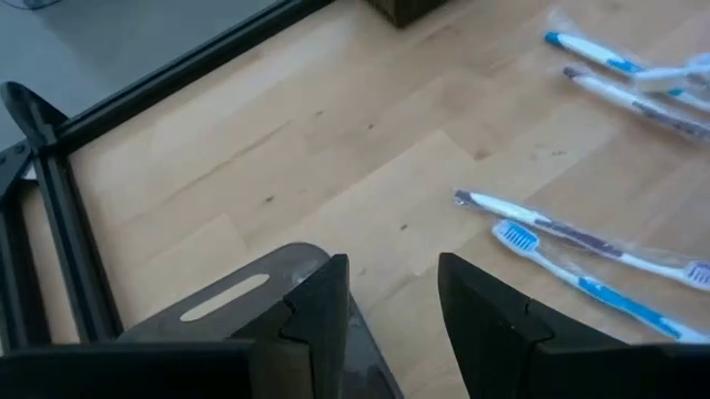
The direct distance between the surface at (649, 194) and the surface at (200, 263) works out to 35 cm.
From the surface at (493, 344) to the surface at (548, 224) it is 22 cm.
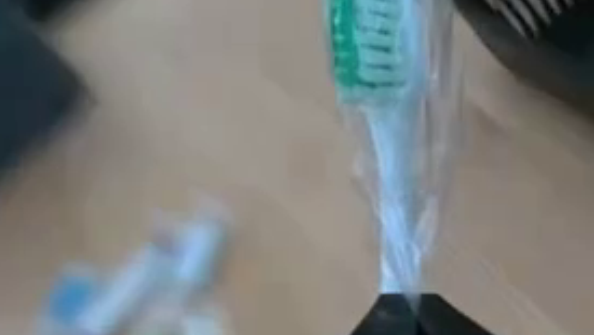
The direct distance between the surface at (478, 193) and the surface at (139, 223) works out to 18 cm.
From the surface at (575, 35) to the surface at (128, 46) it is 30 cm.
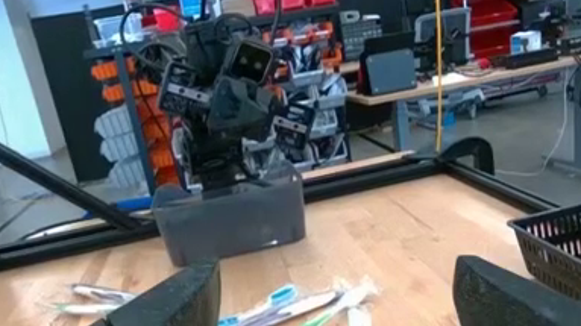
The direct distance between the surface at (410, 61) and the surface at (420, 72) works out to 31 cm.
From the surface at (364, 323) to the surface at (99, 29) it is 292 cm.
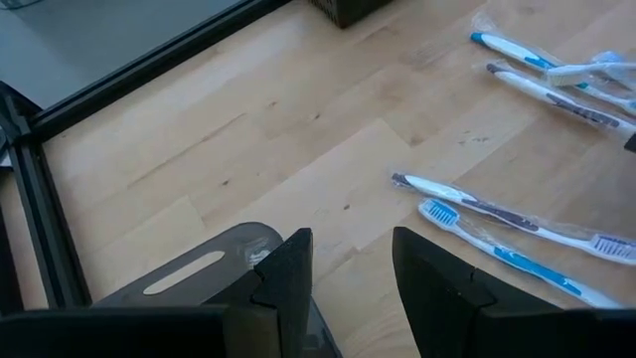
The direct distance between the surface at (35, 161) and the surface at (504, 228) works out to 45 cm.
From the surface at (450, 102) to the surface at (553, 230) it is 14 cm.
